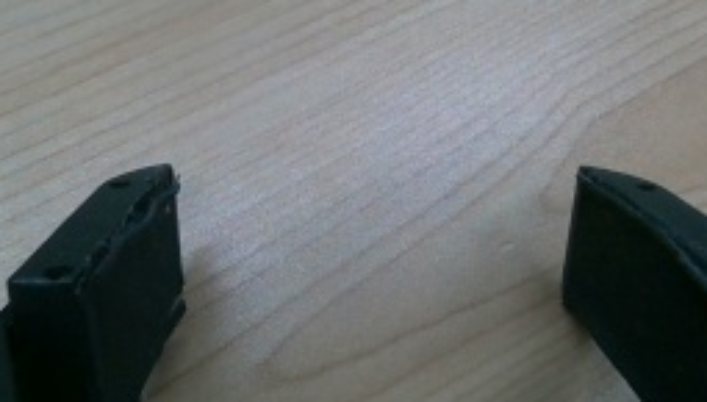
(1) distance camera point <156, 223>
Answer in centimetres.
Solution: The camera sees point <156, 223> at a depth of 7.9cm.
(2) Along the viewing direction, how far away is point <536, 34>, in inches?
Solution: Measured from the camera, point <536, 34> is 5.4in away.
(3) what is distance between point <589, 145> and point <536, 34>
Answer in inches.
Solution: Between point <589, 145> and point <536, 34>, the distance is 1.2in.
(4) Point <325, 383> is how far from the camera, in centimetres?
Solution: Point <325, 383> lies at roughly 10.2cm from the camera.
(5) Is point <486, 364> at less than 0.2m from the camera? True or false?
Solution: true
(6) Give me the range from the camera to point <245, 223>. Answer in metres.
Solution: Looking through the camera, point <245, 223> is about 0.114m away.
